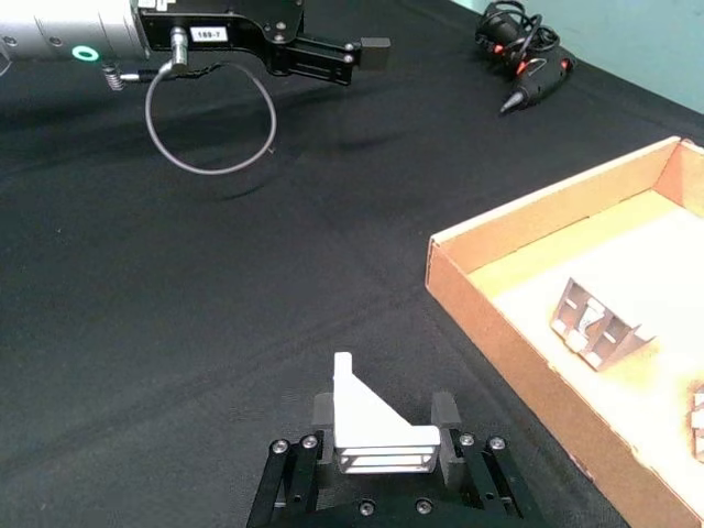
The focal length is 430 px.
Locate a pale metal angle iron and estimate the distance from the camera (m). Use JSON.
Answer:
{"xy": [374, 427], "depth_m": 0.147}

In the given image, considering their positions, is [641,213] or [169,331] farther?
[641,213]

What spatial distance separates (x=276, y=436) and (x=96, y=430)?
0.086m

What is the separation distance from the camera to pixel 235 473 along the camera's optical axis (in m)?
0.188

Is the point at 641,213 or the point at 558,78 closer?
the point at 641,213

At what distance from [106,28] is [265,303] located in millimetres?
182

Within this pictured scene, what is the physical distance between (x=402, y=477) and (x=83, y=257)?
23.9 centimetres

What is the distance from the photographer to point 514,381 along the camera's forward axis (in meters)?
0.207

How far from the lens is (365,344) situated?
231 millimetres

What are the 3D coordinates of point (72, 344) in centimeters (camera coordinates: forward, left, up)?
(23.5, 15.3, -4.4)

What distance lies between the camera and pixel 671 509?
0.148m

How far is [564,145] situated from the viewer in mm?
357

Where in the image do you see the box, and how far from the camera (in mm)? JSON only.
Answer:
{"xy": [517, 235], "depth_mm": 262}

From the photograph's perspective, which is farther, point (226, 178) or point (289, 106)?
point (289, 106)

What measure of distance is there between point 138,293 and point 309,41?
184 millimetres

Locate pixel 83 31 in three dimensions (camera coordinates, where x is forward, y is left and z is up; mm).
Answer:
(245, 153, 133)

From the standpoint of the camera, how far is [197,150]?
0.365 meters

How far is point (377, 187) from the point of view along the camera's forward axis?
324 mm

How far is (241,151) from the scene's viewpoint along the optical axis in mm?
362
